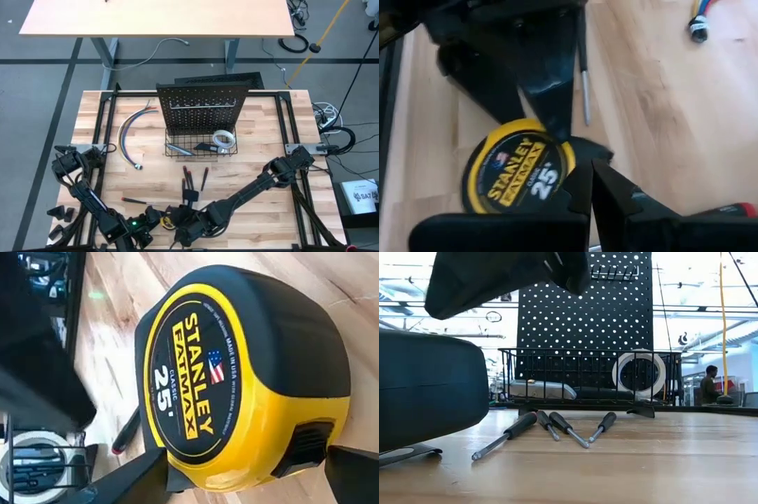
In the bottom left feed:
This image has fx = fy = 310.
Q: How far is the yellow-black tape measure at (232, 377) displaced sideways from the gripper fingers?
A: 0.3 inches to the left
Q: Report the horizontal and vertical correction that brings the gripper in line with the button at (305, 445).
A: 0.6 inches to the right, 0.5 inches up
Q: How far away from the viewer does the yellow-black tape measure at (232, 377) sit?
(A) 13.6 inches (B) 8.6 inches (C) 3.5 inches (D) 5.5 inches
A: C
